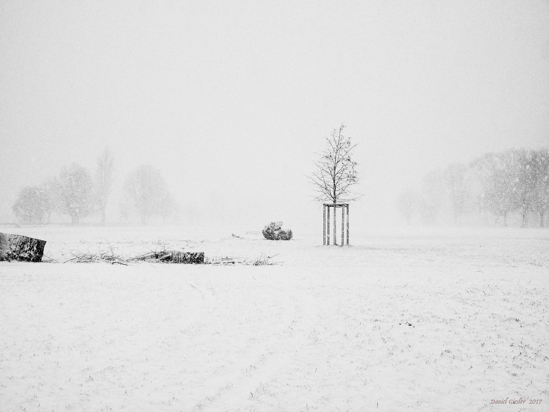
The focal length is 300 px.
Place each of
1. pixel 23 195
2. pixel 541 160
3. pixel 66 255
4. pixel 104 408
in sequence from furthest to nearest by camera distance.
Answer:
pixel 23 195 > pixel 541 160 > pixel 66 255 > pixel 104 408

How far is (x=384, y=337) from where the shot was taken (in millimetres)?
5598

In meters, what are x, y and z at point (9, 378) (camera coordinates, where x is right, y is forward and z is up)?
(-3.67, 4.21, -2.38)

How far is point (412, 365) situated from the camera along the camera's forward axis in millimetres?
4676

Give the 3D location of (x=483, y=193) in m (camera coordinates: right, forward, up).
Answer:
(39.68, 57.66, 2.42)

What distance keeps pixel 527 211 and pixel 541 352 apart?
57.9 metres

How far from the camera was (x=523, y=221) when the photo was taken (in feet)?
162

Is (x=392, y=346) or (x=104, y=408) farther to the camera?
(x=392, y=346)

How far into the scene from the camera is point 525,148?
5500 cm

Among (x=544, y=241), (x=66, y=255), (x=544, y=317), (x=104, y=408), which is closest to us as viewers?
(x=104, y=408)

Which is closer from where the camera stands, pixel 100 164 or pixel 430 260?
pixel 430 260

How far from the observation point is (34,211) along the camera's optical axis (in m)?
62.2

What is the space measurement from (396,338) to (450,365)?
1029mm

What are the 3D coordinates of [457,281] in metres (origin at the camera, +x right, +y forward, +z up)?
(5.72, 9.49, -2.36)

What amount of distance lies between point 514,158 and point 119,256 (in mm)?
65780

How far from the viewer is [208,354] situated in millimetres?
5012

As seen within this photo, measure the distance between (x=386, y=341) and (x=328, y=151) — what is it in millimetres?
22086

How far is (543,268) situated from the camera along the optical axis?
39.7 ft

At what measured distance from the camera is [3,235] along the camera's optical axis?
1284 cm

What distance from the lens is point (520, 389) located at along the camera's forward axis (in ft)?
13.0

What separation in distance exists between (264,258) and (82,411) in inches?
465

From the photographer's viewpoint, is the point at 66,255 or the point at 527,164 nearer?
the point at 66,255

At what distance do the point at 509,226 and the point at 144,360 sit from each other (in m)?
73.9
